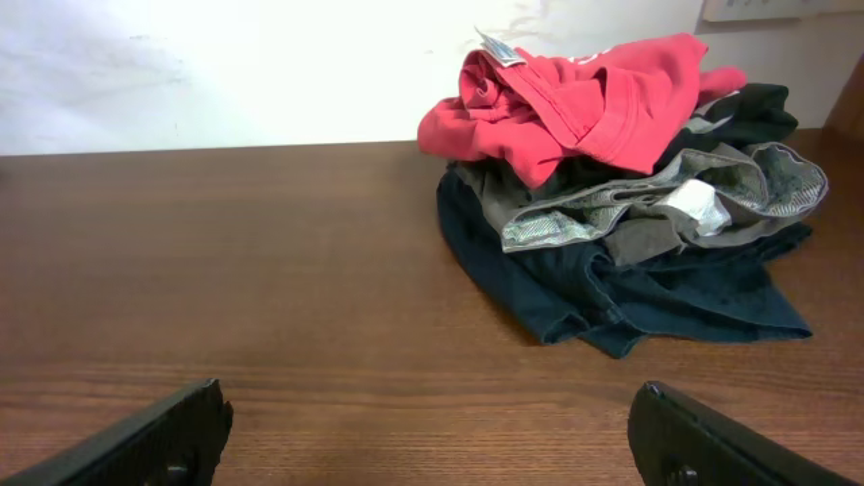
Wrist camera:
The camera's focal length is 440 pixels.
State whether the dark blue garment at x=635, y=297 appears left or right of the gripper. Pretty sure it's right.
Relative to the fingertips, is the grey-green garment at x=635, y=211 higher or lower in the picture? The grey-green garment at x=635, y=211 is higher in the picture.
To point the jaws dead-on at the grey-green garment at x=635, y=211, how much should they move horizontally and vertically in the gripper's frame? The gripper should go 141 millimeters right and 35 millimeters down.
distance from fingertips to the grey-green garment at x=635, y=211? Around 257 millimeters to the grey-green garment at x=635, y=211.
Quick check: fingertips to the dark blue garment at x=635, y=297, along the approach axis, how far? 189 millimeters or so.
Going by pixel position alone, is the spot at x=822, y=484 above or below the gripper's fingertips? In the photo, the spot at x=822, y=484 is below the gripper's fingertips.
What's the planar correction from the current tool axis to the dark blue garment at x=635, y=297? In gripper coordinates, pointing the fingers straight at the dark blue garment at x=635, y=297 calls for a shift of 143 millimeters right and 90 millimeters down.
